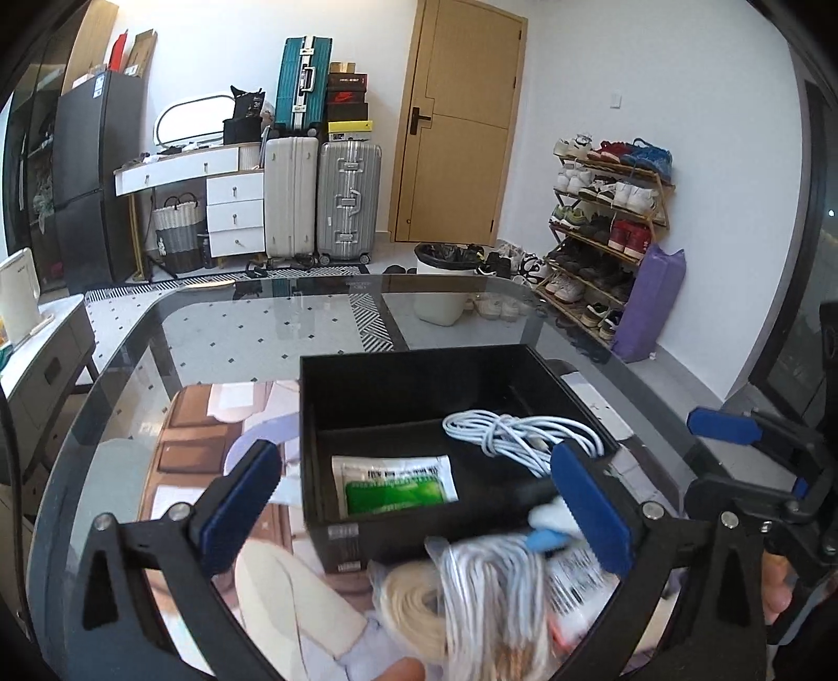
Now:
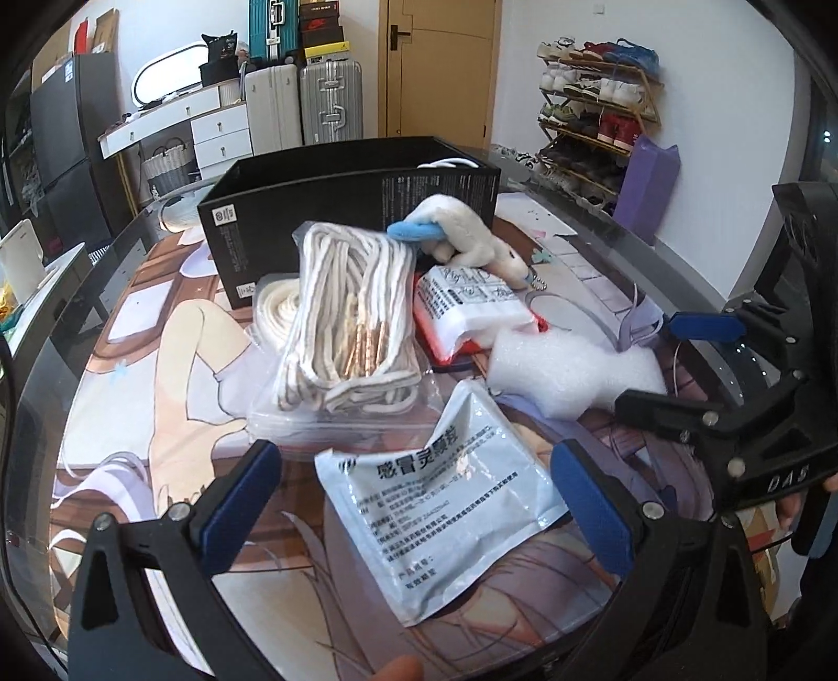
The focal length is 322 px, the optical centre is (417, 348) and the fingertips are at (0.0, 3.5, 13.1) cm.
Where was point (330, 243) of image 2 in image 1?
[481, 567]
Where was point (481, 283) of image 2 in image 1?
[588, 566]
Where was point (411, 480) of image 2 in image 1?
out of view
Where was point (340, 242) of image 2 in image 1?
[487, 565]
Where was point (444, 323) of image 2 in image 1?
[568, 621]
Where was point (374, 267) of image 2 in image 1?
[518, 586]
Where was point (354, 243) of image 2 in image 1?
[496, 560]
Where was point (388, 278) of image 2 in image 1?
[531, 597]
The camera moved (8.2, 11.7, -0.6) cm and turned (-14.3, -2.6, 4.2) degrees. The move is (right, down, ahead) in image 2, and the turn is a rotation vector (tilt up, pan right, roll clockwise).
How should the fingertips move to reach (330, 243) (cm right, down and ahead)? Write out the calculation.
In image 1: (481, 567)
Lens distortion: too large to triangulate
Depth by eye ~ 13.9 cm
Right of the camera ~ -4.0 cm
Down from the camera ~ -4.8 cm
Offset = (right, down, depth) - fingertips = (-4.0, -4.8, 13.9) - (0.0, 3.5, 13.1) = (-4.0, -8.3, 0.8) cm
Would closing now pinch that exact spot? no
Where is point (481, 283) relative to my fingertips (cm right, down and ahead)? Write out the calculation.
In image 1: (588, 566)
Lens distortion: too large to triangulate
Depth by eye ~ 16.4 cm
Right of the camera = (x - centre x) * depth / focal length = (481 - 417) * 16.4 / 322 = 3.3 cm
Down from the camera = (y - centre y) * depth / focal length = (283 - 348) * 16.4 / 322 = -3.3 cm
Offset = (right, down, depth) - fingertips = (3.3, -3.3, 16.4) - (0.0, 3.5, 13.1) = (3.3, -6.8, 3.3) cm
Would closing now pinch that exact spot? no
